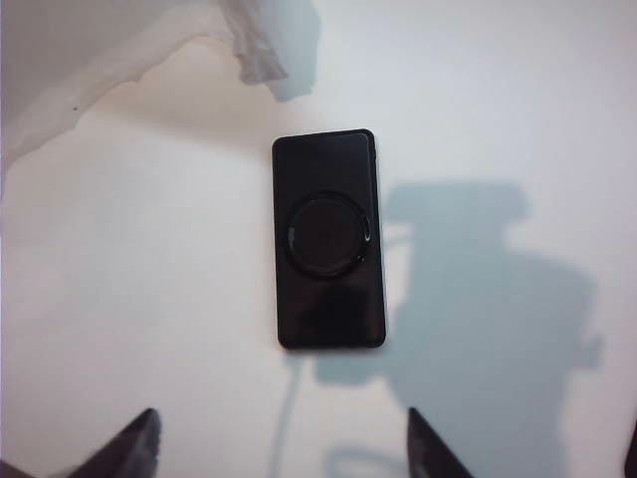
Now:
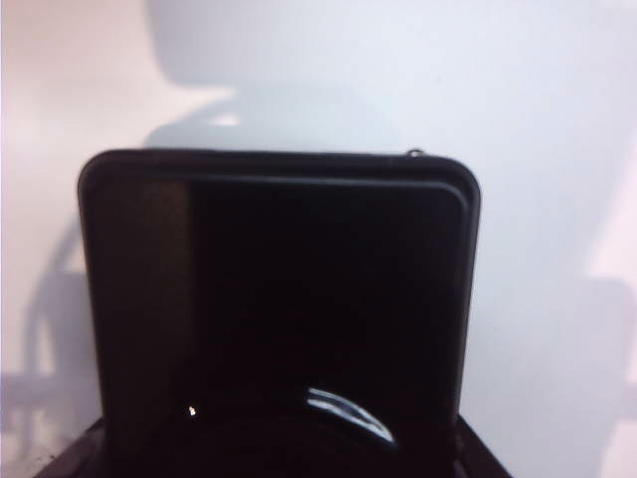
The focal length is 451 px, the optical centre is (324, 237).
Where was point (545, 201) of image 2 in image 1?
[408, 165]
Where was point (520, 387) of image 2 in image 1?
[414, 233]
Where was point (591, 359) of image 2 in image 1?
[438, 219]
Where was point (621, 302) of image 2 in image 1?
[443, 196]
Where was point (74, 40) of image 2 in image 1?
[263, 135]
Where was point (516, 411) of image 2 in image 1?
[415, 244]
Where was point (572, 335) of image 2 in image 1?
[429, 210]
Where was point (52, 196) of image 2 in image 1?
[253, 181]
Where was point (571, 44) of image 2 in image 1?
[405, 118]
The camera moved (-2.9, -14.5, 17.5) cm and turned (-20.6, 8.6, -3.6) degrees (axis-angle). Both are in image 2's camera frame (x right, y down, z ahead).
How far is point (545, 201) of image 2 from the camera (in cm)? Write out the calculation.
In image 1: (408, 165)
Lens distortion: small
Without the rotation = (408, 165) rotated by (20.6, -8.6, 3.6) degrees = (355, -13)
Shift in y = -13 - 201 = -214 px
Pixels from centre = -13 - 237 = -250 px
Depth = (focal length · move down - pixels from centre · move ahead) / shift = (451 · (-14.5) - (-250) · 17.5) / (-214) = (-6539.5 - (-4375)) / (-214) = -2164.5 / (-214) = 10.1 cm
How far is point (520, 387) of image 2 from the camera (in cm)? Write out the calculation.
In image 1: (414, 233)
Lens distortion: small
Without the rotation = (414, 233) rotated by (20.6, -8.6, 3.6) degrees = (354, 68)
Shift in y = 68 - 387 = -319 px
Pixels from centre = 68 - 237 = -169 px
Depth = (focal length · move down - pixels from centre · move ahead) / shift = (451 · (-14.5) - (-169) · 17.5) / (-319) = (-6539.5 - (-2957.5)) / (-319) = -3582 / (-319) = 11.2 cm
